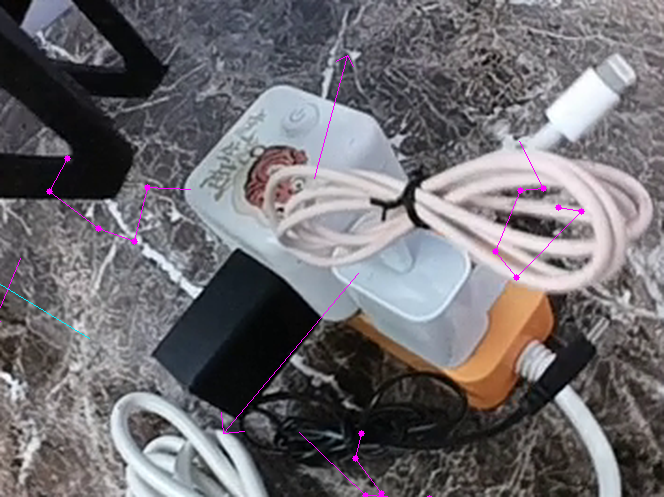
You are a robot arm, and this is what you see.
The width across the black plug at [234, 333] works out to 5 centimeters.
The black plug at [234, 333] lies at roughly 20 centimeters from the camera.
